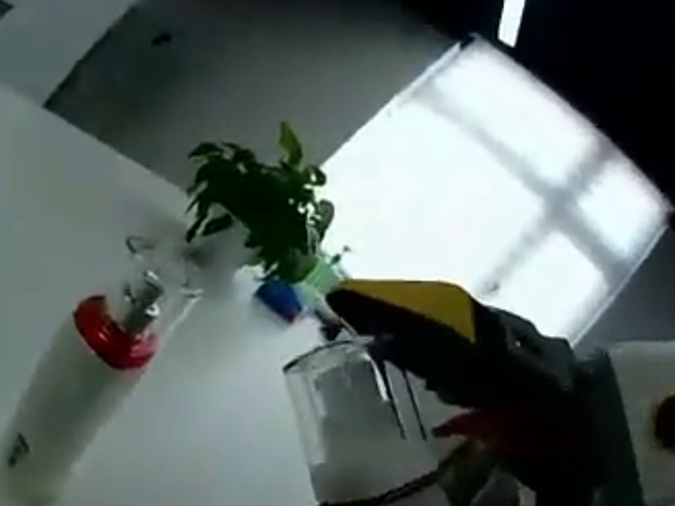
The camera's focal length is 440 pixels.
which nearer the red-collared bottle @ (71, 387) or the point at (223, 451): the red-collared bottle @ (71, 387)
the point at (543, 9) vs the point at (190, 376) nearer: the point at (190, 376)
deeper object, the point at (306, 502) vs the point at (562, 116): the point at (562, 116)
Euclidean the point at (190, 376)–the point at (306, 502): 20.1 cm
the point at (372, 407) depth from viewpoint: 10.5 cm
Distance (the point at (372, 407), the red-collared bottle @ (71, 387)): 15.2 cm
